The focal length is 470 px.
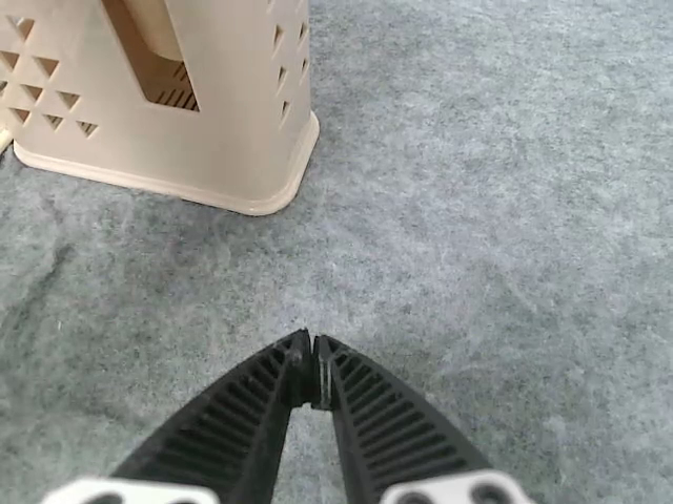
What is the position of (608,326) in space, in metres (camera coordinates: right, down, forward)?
(0.103, 0.029, 0.188)

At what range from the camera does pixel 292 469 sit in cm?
16.1

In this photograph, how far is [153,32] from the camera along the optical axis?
150 mm

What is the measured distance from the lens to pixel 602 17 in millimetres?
292

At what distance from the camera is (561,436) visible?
0.167 meters

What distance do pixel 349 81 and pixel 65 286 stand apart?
0.553 ft

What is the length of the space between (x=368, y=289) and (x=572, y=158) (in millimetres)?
123

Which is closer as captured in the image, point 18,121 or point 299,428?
point 299,428

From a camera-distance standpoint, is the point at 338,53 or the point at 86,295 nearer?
the point at 86,295

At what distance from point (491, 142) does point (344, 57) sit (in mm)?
96

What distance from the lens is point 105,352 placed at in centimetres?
17.9

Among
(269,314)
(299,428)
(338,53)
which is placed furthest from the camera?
(338,53)

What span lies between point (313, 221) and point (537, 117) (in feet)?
0.429

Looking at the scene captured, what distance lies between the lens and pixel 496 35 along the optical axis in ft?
0.911

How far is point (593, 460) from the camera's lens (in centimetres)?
16.4

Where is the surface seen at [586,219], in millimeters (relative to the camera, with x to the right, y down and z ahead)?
(106, -15, 212)

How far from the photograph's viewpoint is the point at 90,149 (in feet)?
0.667

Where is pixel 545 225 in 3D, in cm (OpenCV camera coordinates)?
(8.7, -1.2, 21.1)

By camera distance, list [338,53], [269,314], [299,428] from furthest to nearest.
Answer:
[338,53], [269,314], [299,428]

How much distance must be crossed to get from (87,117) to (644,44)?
0.980ft

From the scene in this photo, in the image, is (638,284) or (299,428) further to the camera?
(638,284)

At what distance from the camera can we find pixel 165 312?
188 millimetres

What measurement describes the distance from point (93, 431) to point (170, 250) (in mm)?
74
